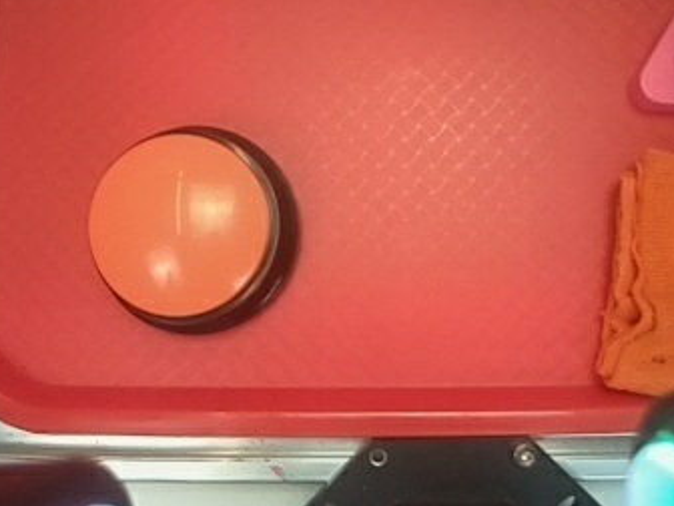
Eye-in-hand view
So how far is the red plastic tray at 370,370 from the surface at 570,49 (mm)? around 167 mm
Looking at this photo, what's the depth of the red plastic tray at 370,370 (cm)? around 28.4 cm
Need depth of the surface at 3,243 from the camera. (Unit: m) around 0.299 m
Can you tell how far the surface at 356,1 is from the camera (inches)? around 11.6 in
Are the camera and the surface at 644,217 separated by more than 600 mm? no
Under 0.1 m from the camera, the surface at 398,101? no
